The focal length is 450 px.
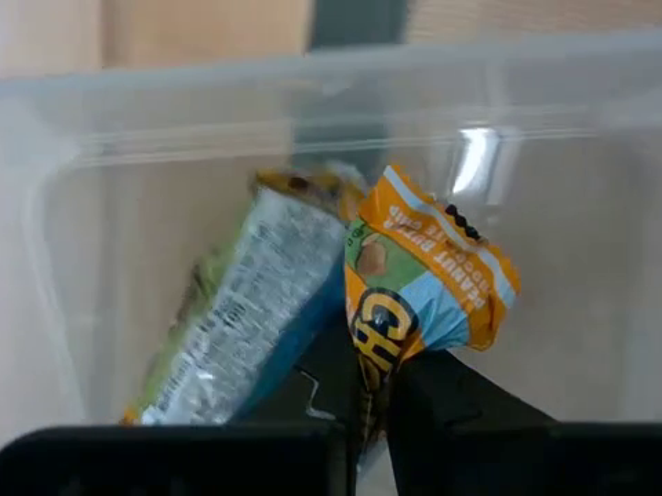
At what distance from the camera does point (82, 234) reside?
0.428 feet

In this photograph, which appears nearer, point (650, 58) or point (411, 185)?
point (411, 185)

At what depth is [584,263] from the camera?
126mm

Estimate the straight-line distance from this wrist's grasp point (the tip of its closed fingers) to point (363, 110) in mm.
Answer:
57

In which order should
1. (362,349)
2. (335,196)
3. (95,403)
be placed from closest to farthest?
(362,349)
(335,196)
(95,403)

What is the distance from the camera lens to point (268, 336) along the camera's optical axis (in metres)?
0.10

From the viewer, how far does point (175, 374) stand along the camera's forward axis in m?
0.10

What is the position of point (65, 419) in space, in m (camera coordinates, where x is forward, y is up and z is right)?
(0.146, -0.057, -0.089)

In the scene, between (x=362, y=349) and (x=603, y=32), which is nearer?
(x=362, y=349)

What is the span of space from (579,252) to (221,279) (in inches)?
3.86

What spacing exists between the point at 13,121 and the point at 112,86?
31mm

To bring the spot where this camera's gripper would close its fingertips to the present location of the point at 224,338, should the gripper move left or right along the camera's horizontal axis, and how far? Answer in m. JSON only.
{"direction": "left", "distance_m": 0.033}

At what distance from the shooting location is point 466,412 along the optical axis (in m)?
0.06

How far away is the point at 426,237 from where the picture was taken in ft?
0.28

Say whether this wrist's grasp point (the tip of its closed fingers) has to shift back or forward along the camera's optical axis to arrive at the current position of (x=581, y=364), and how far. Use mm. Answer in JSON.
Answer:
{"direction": "forward", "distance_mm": 24}

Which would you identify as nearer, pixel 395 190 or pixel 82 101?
pixel 395 190

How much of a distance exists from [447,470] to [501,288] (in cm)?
4.0

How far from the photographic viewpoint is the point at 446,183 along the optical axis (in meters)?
0.12

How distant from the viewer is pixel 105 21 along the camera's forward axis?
0.380 feet

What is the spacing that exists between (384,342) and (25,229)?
0.375 ft

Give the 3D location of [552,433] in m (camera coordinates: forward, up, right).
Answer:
(0.035, -0.015, 0.018)

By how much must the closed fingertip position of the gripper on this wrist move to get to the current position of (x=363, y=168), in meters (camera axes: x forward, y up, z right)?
(0.013, 0.042, 0.000)

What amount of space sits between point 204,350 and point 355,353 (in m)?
0.04

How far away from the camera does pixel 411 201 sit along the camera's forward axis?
0.295ft

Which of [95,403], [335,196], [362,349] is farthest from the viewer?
[95,403]

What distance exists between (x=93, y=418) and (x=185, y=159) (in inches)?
3.64

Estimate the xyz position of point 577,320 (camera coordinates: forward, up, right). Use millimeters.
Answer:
(130, -21, 72)
